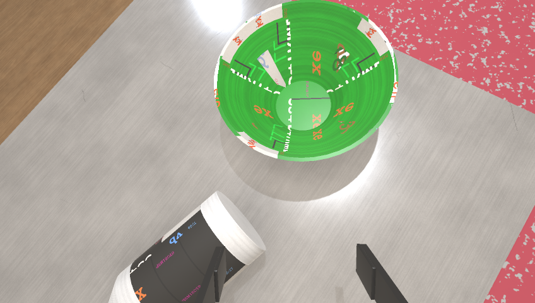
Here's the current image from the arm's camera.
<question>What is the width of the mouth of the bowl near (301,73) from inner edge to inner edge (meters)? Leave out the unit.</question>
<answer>0.128</answer>
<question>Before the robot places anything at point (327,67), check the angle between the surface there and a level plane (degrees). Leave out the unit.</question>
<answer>51</answer>
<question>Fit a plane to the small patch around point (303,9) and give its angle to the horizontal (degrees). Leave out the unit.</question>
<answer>59</answer>
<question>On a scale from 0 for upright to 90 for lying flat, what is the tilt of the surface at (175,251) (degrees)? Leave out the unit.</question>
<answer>74</answer>
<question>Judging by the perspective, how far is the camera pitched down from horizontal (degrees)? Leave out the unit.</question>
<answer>71</answer>
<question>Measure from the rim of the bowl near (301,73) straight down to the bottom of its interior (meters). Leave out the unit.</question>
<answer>0.052</answer>
